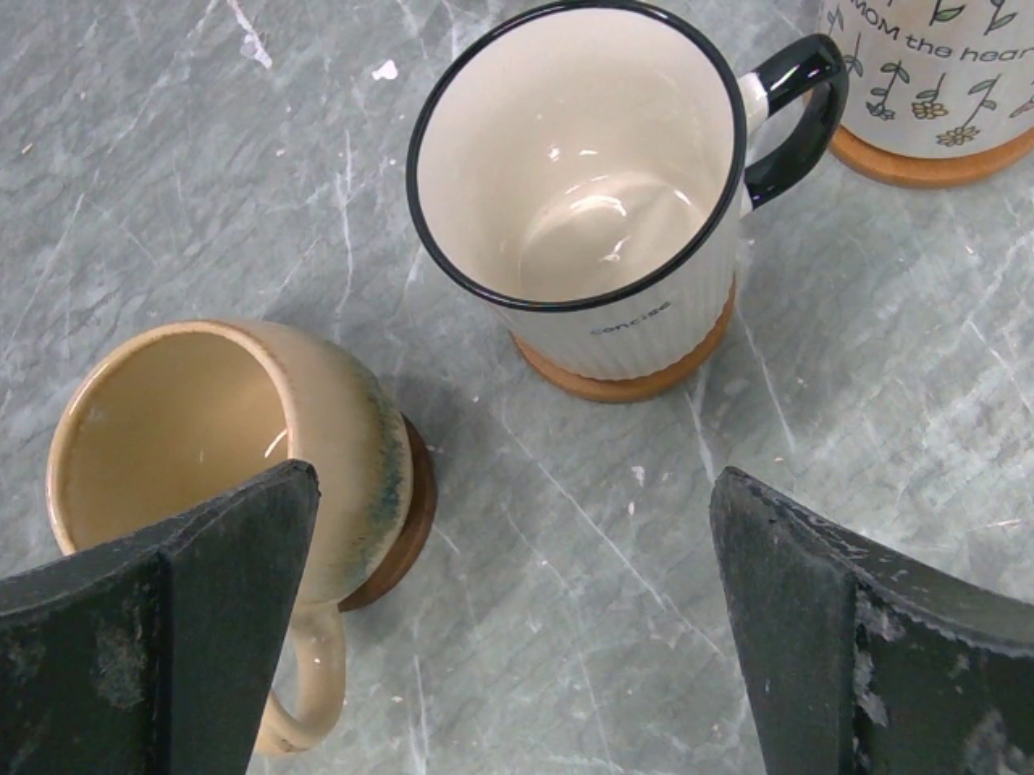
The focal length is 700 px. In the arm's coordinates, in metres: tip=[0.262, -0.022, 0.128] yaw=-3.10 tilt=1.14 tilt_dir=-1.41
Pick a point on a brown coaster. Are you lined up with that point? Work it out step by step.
Brown coaster: pixel (903, 170)
Going straight down, the gripper lands at: (603, 512)
Offset right in the picture ≈ 0.113 m
Offset up in the picture ≈ 0.121 m
Picture right, in the arm's axes = (cos(yaw), sin(yaw)) = (cos(-3.10), sin(-3.10)) = (-0.999, -0.042)
Picture up, in the arm's axes = (-sin(yaw), cos(yaw)) = (0.042, -0.999)
Move = offset right × picture right + offset up × picture up = 0.113 × (-0.999, -0.042) + 0.121 × (0.042, -0.999) = (-0.108, -0.126) m
New position = tip + move = (0.262, -0.022) + (-0.108, -0.126) = (0.154, -0.148) m
Distance to move = √((-0.108)² + (-0.126)²) = 0.166 m
Lined up (within 0.02 m)? 0.166 ≥ 0.02, so no
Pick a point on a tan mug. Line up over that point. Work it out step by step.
Tan mug: pixel (223, 396)
Going straight down, the gripper lands at: (603, 512)
Offset right in the picture ≈ -0.128 m
Offset up in the picture ≈ 0.038 m
Picture right, in the arm's axes = (cos(yaw), sin(yaw)) = (cos(-3.10), sin(-3.10)) = (-0.999, -0.042)
Picture up, in the arm's axes = (-sin(yaw), cos(yaw)) = (0.042, -0.999)
Move = offset right × picture right + offset up × picture up = -0.128 × (-0.999, -0.042) + 0.038 × (0.042, -0.999) = (0.129, -0.033) m
New position = tip + move = (0.262, -0.022) + (0.129, -0.033) = (0.391, -0.055) m
Distance to move = √(0.129² + (-0.033)²) = 0.133 m
Already lined up (within 0.02 m)? 0.133 ≥ 0.02, so no
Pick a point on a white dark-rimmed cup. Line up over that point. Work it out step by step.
White dark-rimmed cup: pixel (584, 186)
Going straight down, the gripper lands at: (603, 512)
Offset right in the picture ≈ 0.002 m
Offset up in the picture ≈ 0.108 m
Picture right, in the arm's axes = (cos(yaw), sin(yaw)) = (cos(-3.10), sin(-3.10)) = (-0.999, -0.042)
Picture up, in the arm's axes = (-sin(yaw), cos(yaw)) = (0.042, -0.999)
Move = offset right × picture right + offset up × picture up = 0.002 × (-0.999, -0.042) + 0.108 × (0.042, -0.999) = (0.003, -0.108) m
New position = tip + move = (0.262, -0.022) + (0.003, -0.108) = (0.265, -0.130) m
Distance to move = √(0.003² + (-0.108)²) = 0.108 m
Already lined up (within 0.02 m)? 0.108 ≥ 0.02, so no
